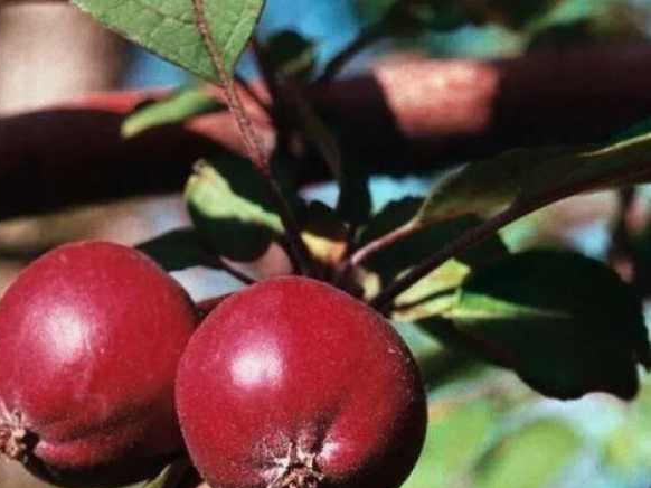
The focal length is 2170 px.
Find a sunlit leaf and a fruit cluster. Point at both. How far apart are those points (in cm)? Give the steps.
Sunlit leaf: pixel (232, 208), depth ≈ 35.5 cm
Fruit cluster: pixel (237, 420), depth ≈ 28.4 cm
Offset in the image plane ≈ 3.5 cm
Depth offset = 35.5 - 28.4 = 7.1 cm
Distance = √(offset in the image plane² + depth offset²) = √(3.5² + 7.1²) = 7.9 cm
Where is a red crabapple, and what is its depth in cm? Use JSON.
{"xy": [301, 404], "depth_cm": 28.3}
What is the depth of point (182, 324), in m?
0.303
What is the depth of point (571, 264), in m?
0.343
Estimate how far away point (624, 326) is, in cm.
34.2
